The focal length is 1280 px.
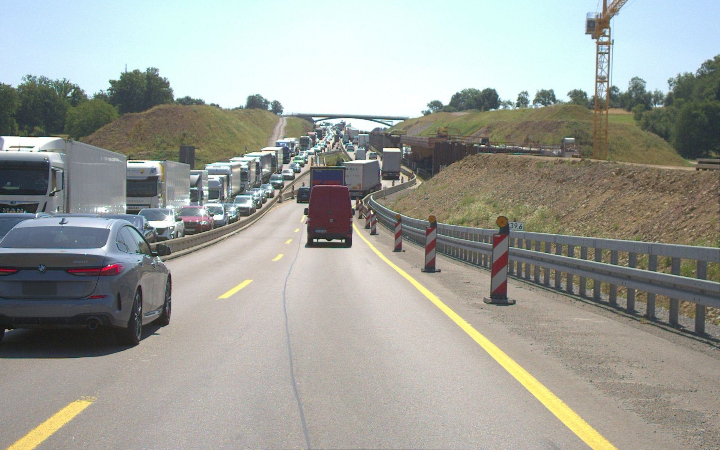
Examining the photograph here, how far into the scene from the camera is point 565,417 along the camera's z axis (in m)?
9.78

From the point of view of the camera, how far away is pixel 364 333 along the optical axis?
16.5 m

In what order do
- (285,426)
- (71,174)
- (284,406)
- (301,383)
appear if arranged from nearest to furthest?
(285,426)
(284,406)
(301,383)
(71,174)

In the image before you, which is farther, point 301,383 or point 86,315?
point 86,315

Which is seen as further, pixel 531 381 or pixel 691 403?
pixel 531 381

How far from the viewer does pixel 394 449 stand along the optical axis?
27.5 ft

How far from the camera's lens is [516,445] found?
28.1 feet

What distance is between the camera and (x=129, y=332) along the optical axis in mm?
13235

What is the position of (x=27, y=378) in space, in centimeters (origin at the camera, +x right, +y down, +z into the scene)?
(-302, 143, 1174)

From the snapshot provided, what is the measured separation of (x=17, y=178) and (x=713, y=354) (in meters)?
32.6

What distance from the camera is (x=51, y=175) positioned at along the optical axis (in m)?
44.2

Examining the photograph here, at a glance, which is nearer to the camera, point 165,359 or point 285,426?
point 285,426

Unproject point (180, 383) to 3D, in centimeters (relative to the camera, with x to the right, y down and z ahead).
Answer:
(-157, 143, 1138)

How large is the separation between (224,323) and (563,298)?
936 cm

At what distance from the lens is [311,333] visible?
16.4 m

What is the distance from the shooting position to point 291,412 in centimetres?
972

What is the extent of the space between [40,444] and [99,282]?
4369 mm

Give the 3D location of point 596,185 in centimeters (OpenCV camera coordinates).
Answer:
(1247, -183, 6708)

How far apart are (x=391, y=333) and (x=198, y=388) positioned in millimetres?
5831

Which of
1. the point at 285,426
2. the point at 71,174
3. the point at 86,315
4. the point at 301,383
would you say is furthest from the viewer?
the point at 71,174

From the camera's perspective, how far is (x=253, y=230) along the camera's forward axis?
76.6 m

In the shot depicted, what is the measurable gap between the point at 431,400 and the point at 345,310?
1008 cm

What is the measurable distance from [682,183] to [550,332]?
35.9 metres
